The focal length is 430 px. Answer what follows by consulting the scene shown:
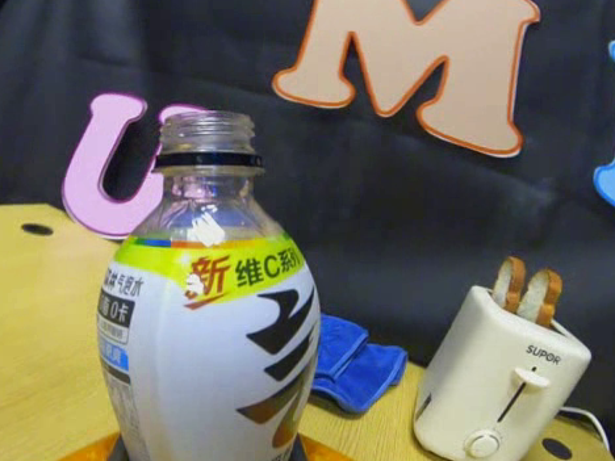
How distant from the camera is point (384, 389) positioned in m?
0.469

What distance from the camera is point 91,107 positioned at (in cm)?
68.9

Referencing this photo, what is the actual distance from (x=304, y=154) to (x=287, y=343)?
22.36 inches

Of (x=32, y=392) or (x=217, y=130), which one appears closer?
(x=217, y=130)

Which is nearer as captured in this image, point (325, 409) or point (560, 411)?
point (325, 409)

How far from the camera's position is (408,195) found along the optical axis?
59.6 centimetres

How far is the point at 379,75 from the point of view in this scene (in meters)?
0.590

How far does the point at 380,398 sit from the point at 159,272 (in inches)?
17.66

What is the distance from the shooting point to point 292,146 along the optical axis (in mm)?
640

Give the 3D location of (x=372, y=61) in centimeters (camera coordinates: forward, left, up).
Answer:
(59.0, -10.9, 28.8)

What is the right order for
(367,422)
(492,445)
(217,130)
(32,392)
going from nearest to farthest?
(217,130) < (32,392) < (492,445) < (367,422)

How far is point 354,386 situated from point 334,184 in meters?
0.328

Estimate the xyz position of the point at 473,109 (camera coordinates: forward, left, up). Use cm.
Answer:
(55.6, -24.6, 19.6)

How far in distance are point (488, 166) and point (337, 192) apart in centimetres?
22.9

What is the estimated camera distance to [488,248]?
0.565 meters

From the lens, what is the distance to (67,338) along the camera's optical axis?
1.177ft

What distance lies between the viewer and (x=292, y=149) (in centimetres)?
64.0

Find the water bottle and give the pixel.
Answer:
(210, 369)
